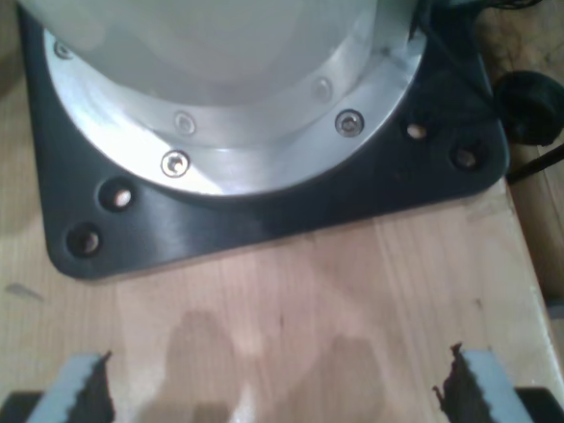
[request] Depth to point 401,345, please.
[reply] Point 401,345 sits about 178mm away.
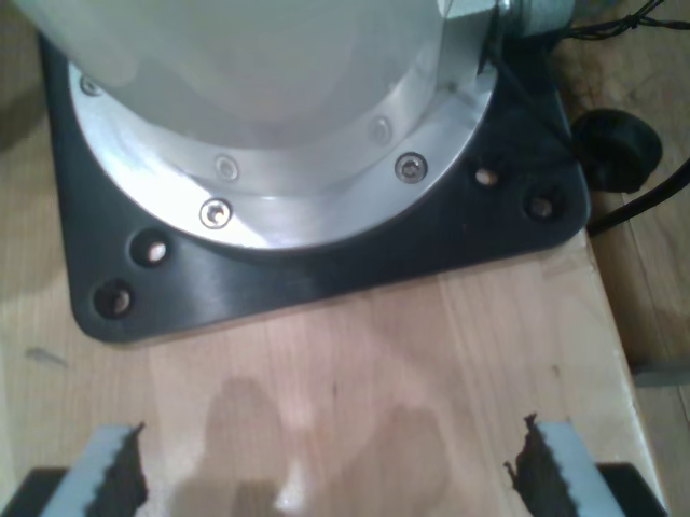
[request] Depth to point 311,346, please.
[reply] Point 311,346 sits about 185mm away.
